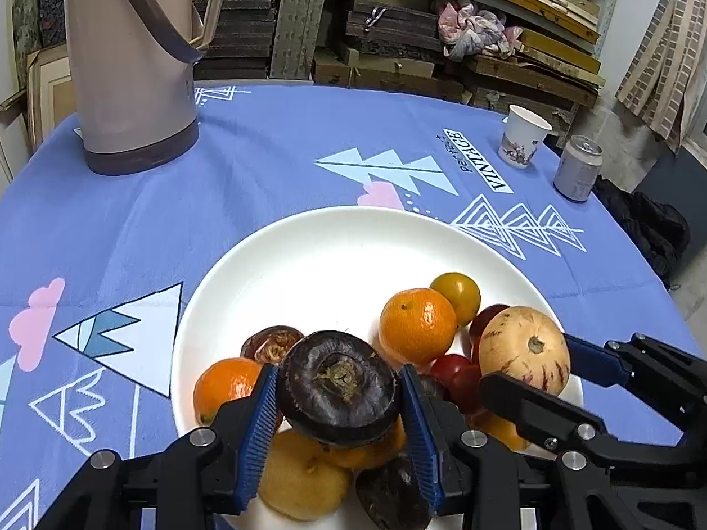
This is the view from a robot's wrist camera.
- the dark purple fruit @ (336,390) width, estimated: 4 cm
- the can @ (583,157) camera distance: 38 cm
